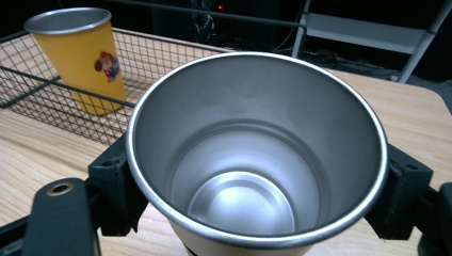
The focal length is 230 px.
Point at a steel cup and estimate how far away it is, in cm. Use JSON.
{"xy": [256, 155], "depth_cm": 12.6}
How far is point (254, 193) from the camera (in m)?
0.124
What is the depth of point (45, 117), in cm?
30.2
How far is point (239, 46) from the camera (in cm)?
202.9
